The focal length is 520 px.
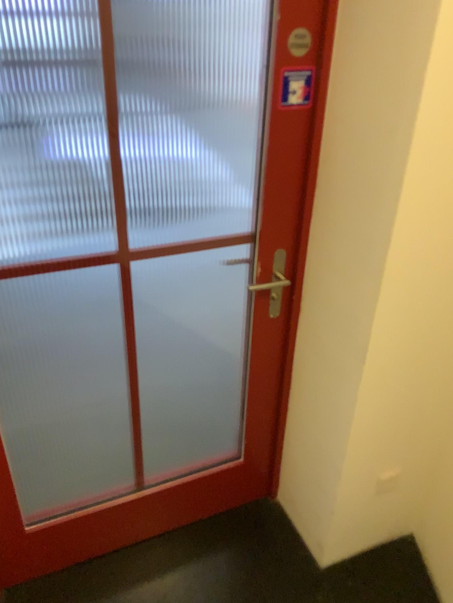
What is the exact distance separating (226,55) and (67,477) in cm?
179

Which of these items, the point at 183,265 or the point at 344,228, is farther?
the point at 183,265

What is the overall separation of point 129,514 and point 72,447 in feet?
1.86

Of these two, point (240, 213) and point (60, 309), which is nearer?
point (240, 213)

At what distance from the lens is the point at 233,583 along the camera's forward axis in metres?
1.71

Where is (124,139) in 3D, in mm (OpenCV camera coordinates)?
(-520, -829, 2626)

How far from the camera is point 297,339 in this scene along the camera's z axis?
1631 millimetres

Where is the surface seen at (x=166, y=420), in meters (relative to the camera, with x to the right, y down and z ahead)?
(-0.28, 0.55, 2.39)

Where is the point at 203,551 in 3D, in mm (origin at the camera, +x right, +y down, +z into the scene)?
(-80, 878, 1822)

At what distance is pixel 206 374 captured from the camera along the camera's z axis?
2.73 metres

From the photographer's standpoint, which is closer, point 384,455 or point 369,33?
point 369,33

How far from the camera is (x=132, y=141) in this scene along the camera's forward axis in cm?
265

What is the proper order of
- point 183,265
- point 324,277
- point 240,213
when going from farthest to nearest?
point 183,265 > point 240,213 > point 324,277

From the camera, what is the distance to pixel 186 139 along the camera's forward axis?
8.01 feet

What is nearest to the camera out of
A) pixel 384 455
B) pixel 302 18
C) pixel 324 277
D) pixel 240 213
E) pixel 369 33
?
pixel 369 33

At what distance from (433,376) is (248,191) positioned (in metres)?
1.15

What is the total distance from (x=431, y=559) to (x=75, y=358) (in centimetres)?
187

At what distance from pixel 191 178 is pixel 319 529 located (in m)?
1.64

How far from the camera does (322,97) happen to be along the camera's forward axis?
49.9 inches

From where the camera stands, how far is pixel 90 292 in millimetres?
3259

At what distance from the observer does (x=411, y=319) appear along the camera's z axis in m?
1.34

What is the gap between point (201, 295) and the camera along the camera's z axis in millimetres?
2765

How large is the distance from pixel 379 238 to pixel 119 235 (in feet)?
2.08
